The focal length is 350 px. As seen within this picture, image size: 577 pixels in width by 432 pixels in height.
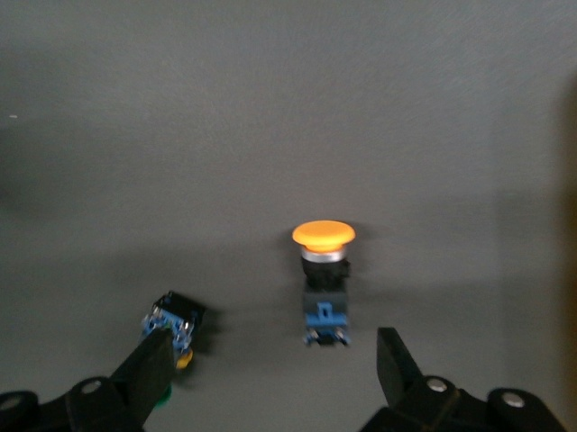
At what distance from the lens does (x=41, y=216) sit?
0.880 ft

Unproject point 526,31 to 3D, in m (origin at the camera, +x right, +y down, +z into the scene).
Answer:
(0.147, -0.117, 0.216)

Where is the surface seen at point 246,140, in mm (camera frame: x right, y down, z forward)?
(-31, -54, 244)

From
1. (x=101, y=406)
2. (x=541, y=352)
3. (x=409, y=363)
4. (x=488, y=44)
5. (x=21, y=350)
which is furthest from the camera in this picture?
(x=21, y=350)

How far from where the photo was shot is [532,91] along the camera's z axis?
0.22m

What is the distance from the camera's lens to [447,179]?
0.24 meters

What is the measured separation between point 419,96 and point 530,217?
0.11m

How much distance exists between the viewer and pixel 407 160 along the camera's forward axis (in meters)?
0.24

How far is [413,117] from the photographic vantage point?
23.2 centimetres

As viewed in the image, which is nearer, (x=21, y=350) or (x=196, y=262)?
(x=196, y=262)

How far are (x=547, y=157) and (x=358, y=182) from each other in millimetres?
125

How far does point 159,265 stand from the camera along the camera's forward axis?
0.876ft

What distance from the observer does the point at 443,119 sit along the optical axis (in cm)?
23.0

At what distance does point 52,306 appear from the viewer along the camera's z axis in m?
0.28

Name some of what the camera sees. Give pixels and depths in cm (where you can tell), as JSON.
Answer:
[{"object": "yellow button", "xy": [323, 269], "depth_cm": 22.3}, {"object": "green-capped button", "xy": [170, 323]}]

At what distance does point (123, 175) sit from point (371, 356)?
9.10 inches

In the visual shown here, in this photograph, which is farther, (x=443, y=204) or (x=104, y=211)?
(x=104, y=211)

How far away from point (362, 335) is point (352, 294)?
34 millimetres
